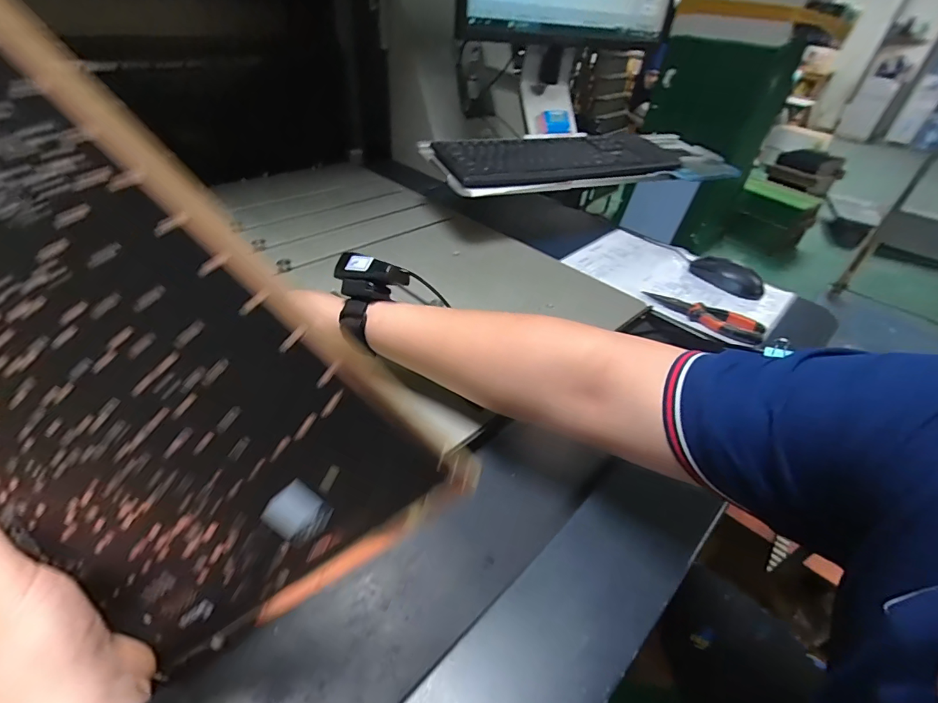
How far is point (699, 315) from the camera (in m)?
0.579
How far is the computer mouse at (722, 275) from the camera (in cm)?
66.0
